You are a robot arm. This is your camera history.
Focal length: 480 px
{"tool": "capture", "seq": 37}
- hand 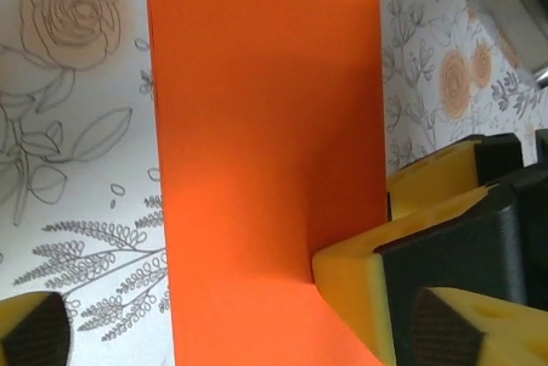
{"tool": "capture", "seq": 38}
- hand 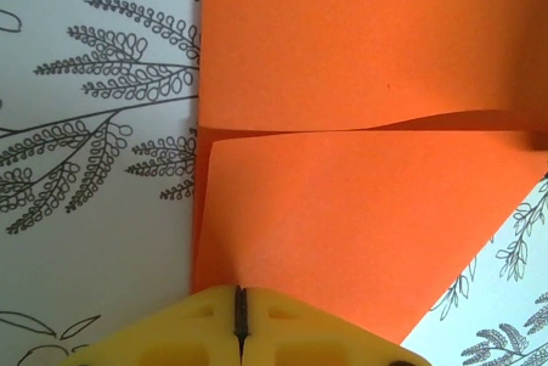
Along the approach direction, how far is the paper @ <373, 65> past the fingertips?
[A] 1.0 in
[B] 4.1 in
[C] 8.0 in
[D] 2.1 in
[A] 1.0 in

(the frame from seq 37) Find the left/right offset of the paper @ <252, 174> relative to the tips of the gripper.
0.2 in right.

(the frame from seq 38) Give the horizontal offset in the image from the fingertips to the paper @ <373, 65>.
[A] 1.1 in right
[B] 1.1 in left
[A] 1.1 in right

